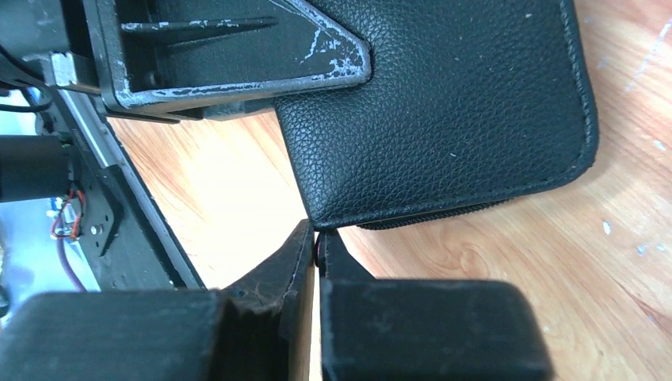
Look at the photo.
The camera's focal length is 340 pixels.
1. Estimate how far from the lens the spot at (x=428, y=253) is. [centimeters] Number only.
15.0
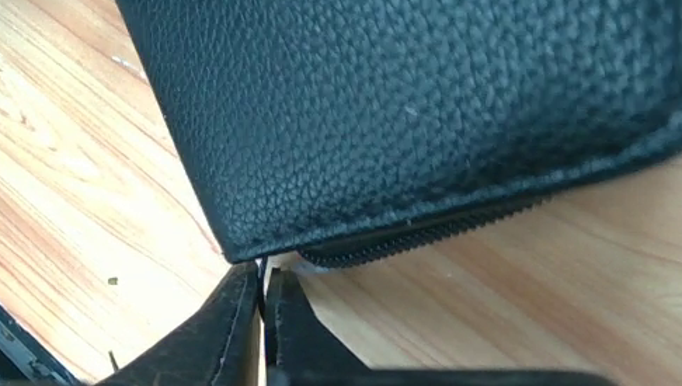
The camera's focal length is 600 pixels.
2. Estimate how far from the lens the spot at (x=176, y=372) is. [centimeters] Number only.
7.9
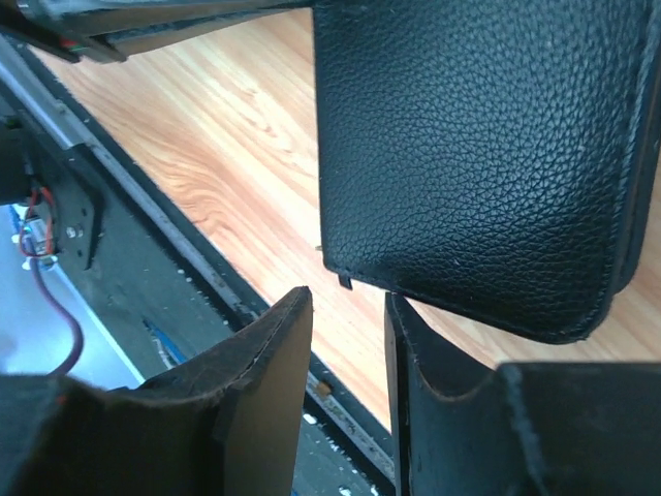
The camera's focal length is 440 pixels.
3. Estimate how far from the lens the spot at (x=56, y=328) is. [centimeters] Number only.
45.0
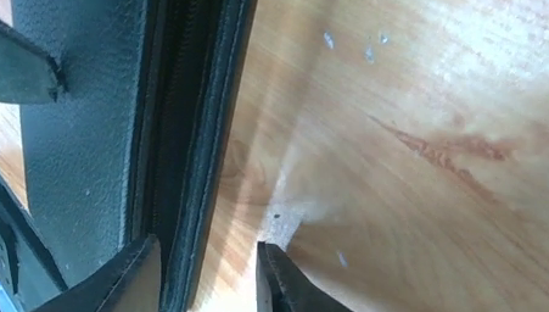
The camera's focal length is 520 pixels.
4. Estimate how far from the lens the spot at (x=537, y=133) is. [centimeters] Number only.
9.2
